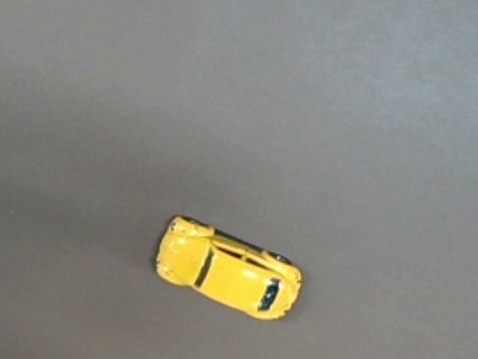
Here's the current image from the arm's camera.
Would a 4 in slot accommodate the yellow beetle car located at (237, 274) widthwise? yep
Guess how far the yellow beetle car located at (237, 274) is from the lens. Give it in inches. 18.7 in
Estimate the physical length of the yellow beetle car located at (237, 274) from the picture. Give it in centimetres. 10.3 cm
